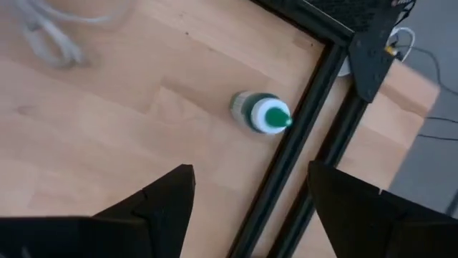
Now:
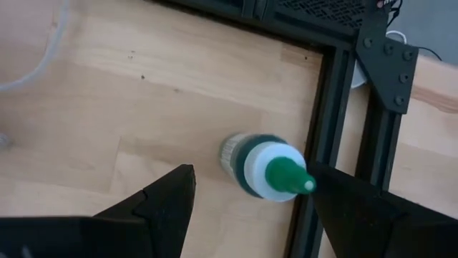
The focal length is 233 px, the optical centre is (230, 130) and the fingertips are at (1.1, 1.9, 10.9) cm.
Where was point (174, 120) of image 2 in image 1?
[204, 71]
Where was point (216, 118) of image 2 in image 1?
[234, 76]
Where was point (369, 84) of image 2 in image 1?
[352, 75]
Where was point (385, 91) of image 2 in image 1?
[361, 83]
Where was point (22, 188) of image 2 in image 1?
[88, 99]
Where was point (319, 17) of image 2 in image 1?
[330, 15]
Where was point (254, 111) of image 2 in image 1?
[263, 77]
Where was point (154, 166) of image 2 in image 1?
[183, 102]
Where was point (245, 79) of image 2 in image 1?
[262, 51]
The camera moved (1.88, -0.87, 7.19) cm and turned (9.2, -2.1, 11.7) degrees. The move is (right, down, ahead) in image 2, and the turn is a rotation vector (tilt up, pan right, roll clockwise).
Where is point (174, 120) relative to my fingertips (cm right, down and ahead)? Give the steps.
Match in image 1: (204, 71)
Lens distortion: small
Corrected for the turn = (204, 71) rotated by (-9.2, 2.1, -11.7) degrees = (206, 115)
Disparity in x = 206 - 174 = 32 px
Pixels from centre = 206 - 230 = -24 px
Depth = (focal length * move right - pixels from centre * move ahead) / disparity = (233 * 1.88 - (-24) * 7.19) / 32 = (438.04 - (-172.56)) / 32 = 610.6 / 32 = 19.1 cm
Right of the camera = (x - centre x) * depth / focal length = (174 - 230) * 19.1 / 233 = -4.6 cm
Down from the camera = (y - centre y) * depth / focal length = (120 - 130) * 19.1 / 233 = -0.8 cm
Offset = (right, down, depth) - fingertips = (-4.6, -0.8, 19.1) - (1.1, 1.9, 10.9) = (-5.7, -2.7, 8.2) cm
Between the fingers? no
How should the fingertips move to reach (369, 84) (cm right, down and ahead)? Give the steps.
Match in image 1: (352, 75)
Lens distortion: small
Corrected for the turn = (352, 75) rotated by (-9.2, 2.1, -11.7) degrees = (349, 89)
Disparity in x = 349 - 369 = -20 px
Pixels from centre = 349 - 230 = 119 px
Depth = (focal length * move right - pixels from centre * move ahead) / disparity = (233 * 1.88 - 119 * 7.19) / (-20) = (438.04 - 855.61) / (-20) = -417.57 / (-20) = 20.9 cm
Right of the camera ≈ 12.6 cm
Down from the camera ≈ -4.2 cm
Offset = (right, down, depth) - fingertips = (12.6, -4.2, 20.9) - (1.1, 1.9, 10.9) = (11.5, -6.1, 10.0) cm
Between the fingers? no
